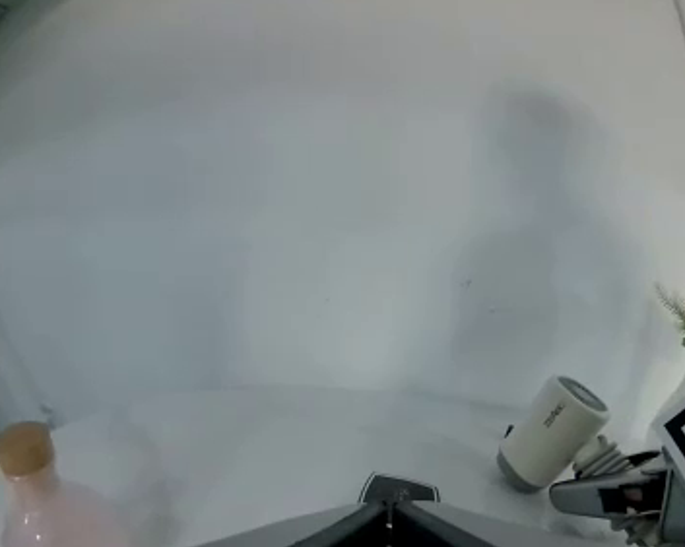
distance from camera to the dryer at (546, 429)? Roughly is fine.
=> 20 centimeters
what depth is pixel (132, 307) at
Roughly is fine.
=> 63 centimeters
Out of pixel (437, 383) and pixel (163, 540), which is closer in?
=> pixel (163, 540)
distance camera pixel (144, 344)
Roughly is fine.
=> 62 centimeters
